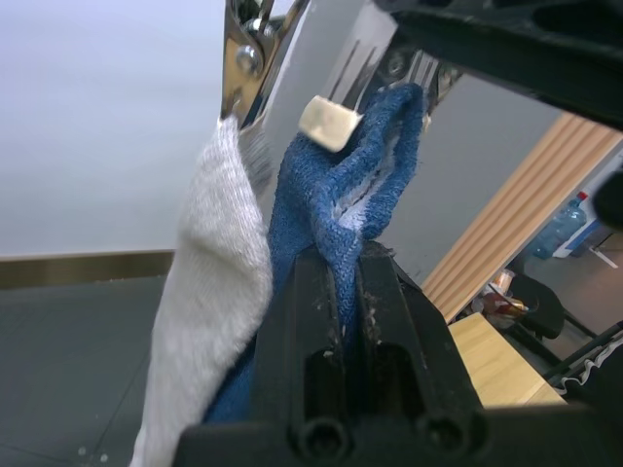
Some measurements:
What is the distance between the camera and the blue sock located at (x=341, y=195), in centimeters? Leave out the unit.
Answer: 9.2
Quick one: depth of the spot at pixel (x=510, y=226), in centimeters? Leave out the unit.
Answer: 33.7
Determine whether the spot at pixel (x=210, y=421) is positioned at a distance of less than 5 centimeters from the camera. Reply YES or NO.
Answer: NO.
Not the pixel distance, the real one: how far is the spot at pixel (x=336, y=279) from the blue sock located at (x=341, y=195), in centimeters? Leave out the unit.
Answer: 2.2
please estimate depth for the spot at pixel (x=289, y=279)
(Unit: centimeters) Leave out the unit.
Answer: 7.9
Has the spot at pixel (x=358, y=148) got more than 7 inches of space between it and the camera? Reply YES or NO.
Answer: NO.
